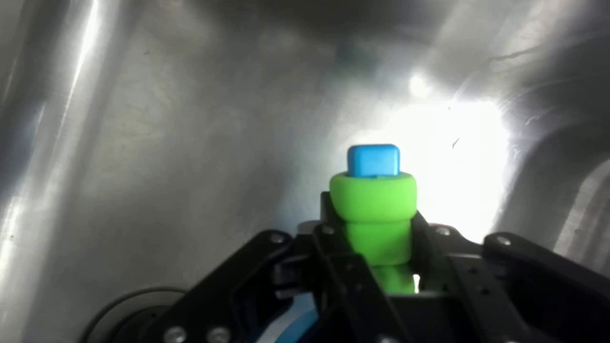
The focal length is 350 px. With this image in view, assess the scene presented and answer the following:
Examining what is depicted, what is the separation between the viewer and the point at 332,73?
0.230 m

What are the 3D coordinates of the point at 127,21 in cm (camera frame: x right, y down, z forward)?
(-10.9, -9.4, 21.6)

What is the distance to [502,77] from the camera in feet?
0.780

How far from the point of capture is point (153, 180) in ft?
0.754

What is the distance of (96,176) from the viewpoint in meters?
0.226

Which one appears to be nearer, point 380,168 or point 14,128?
point 380,168

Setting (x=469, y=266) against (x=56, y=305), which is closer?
(x=469, y=266)

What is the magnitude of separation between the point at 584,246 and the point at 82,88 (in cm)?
34.9

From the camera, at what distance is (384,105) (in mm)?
235

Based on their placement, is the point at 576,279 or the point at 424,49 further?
the point at 424,49

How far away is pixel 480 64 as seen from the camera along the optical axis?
23.6 cm

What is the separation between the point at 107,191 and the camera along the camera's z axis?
228 millimetres

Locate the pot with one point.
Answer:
[296, 329]

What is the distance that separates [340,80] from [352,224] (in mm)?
124

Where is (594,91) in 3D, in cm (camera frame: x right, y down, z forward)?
(19.7, -5.5, 23.8)

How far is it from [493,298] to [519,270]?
0.123 ft

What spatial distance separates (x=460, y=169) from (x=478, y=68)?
6.9 centimetres

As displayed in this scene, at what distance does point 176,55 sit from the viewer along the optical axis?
0.221 m
